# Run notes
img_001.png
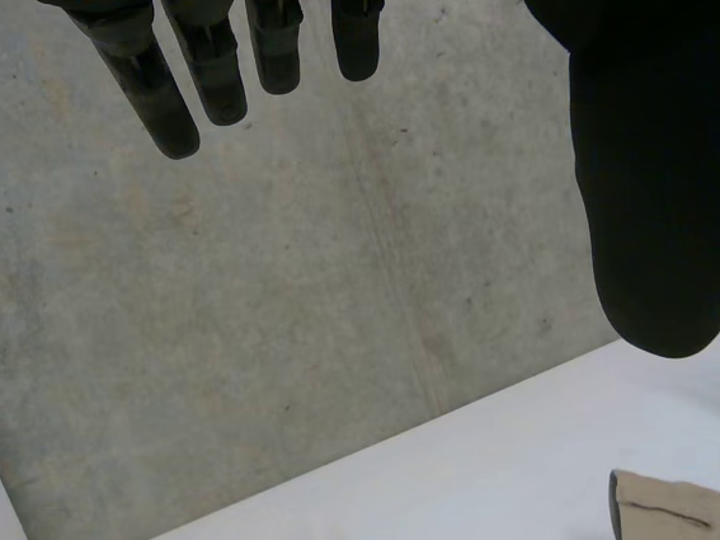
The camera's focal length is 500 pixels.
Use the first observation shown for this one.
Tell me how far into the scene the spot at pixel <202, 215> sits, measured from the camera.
It's about 66.9 cm away.
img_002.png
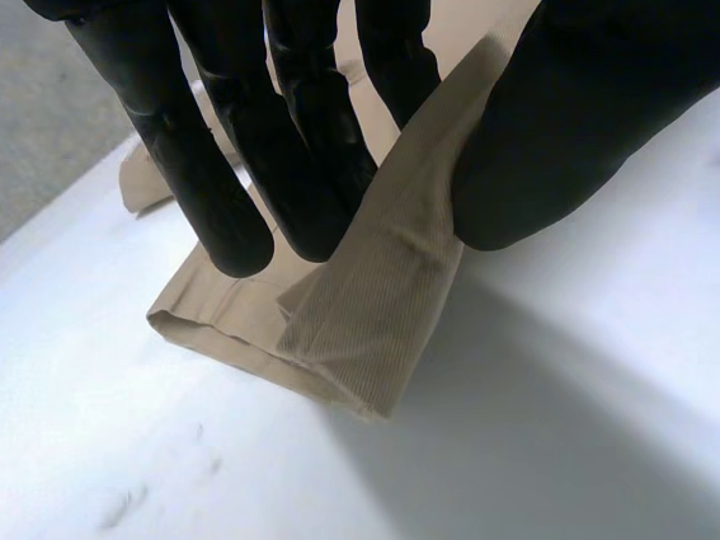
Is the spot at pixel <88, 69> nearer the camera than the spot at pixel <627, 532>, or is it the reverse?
Going with the spot at pixel <627, 532>.
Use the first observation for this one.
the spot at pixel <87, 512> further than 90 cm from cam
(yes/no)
no
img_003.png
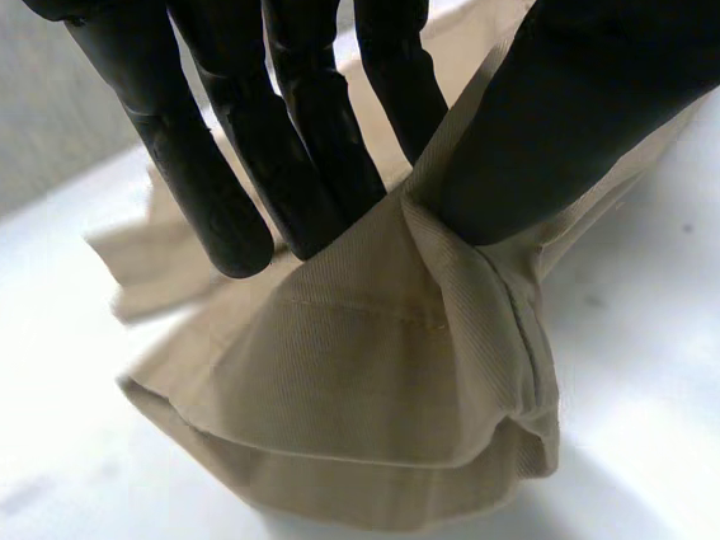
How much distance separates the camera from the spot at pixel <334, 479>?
Estimated at 18.1 cm.
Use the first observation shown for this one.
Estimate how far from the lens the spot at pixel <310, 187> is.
Its depth is about 69.6 cm.
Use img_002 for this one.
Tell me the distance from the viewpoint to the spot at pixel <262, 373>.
I'd estimate 23.0 cm.
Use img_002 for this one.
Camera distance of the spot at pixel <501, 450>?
Estimated at 15.4 cm.
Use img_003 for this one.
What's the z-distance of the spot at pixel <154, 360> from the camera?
Maybe 26.7 cm.
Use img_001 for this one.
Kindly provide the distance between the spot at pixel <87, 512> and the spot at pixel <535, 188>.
roughly 78.5 cm
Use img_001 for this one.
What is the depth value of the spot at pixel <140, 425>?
I'd say 67.3 cm.
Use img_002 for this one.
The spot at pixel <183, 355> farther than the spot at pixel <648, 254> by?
Something like 10.2 cm.
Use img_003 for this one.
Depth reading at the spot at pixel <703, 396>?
16.5 cm or so.
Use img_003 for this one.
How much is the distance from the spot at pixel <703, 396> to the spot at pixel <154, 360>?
~24.8 cm
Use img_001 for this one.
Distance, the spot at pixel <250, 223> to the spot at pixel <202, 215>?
It comes to 6.3 cm.
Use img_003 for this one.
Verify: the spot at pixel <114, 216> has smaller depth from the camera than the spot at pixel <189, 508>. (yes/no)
no
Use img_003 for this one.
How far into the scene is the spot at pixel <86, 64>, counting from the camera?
I'd estimate 65.8 cm.
